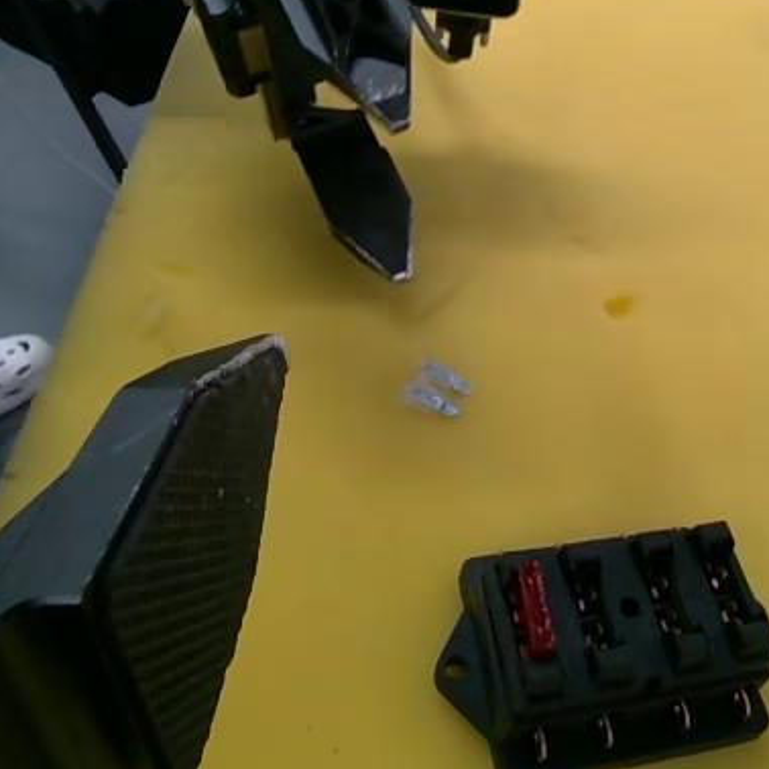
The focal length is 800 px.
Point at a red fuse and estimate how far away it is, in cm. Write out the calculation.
Pixel: (538, 623)
Edges: (534, 562), (541, 659)
Size in the image = sqrt((541 - 534)^2 + (659 - 562)^2) = 97 px
Real size ≈ 2.0 cm
Distance = focal length * real size / size in the image = 800 * 2.0 / 97 = 16.5 cm
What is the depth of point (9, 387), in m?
1.067
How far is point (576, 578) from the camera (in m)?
0.179
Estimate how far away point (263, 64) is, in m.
0.244
